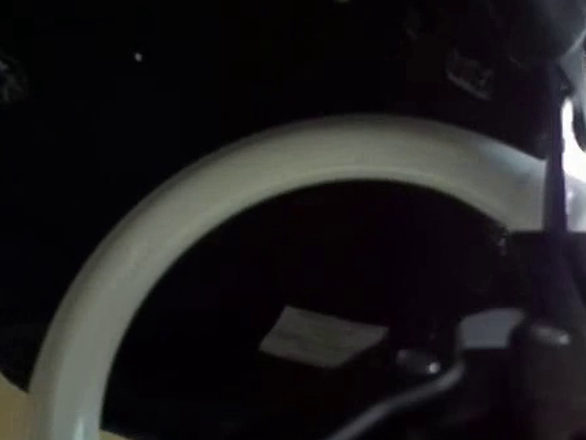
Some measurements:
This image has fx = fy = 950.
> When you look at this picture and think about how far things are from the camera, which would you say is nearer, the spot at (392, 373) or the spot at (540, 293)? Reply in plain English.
I'd say the spot at (392, 373).
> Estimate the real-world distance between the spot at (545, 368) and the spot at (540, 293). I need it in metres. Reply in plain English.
Looks like 0.026m.
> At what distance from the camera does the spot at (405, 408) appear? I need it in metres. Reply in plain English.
That's 0.111m.
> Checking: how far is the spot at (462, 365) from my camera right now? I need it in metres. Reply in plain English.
Depth: 0.124m.
